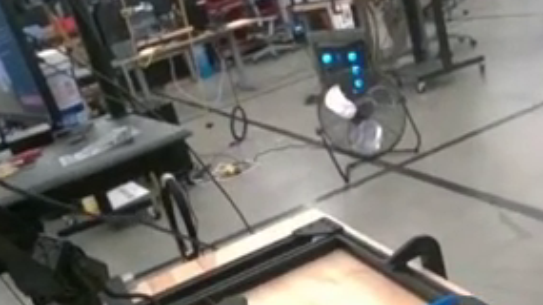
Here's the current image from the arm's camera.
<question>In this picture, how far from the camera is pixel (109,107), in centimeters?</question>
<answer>From the viewpoint of this photo, pixel (109,107) is 156.1 centimeters away.</answer>
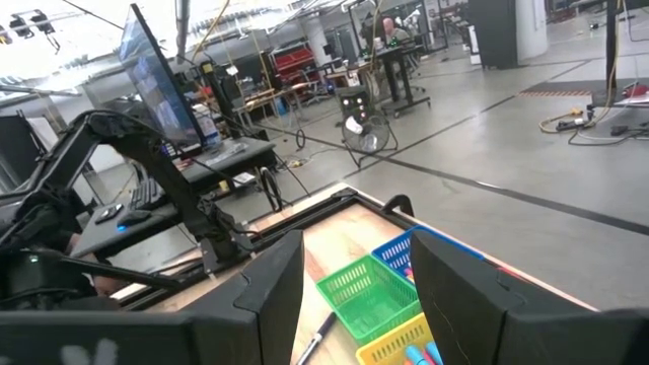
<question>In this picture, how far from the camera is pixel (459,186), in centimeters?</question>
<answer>From the viewpoint of this photo, pixel (459,186) is 254.5 centimeters away.</answer>
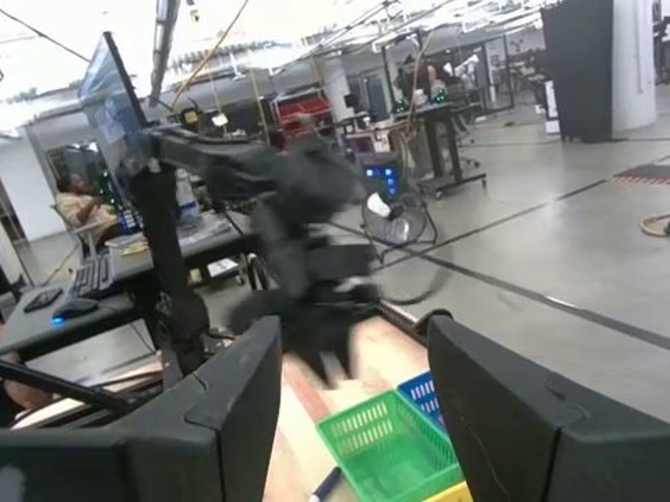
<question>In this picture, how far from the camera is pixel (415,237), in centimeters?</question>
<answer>From the viewpoint of this photo, pixel (415,237) is 367.9 centimeters away.</answer>
